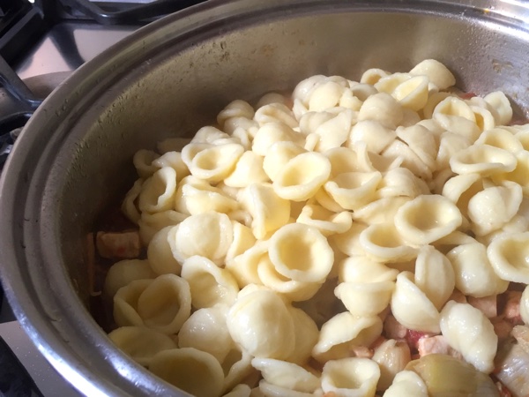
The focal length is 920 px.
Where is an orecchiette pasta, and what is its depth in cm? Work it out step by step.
Location: (470, 334)
Edge pixels: (447, 303), (493, 367)
Size in the image = sqrt((493 - 447)^2 + (367 - 303)^2) = 79 px
Physical size: about 2.2 cm
Depth = focal length * physical size / size in the image = 920 * 2.2 / 79 = 25.6 cm
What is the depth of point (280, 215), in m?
0.28
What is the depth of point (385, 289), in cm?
26.5
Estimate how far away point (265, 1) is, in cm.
32.5
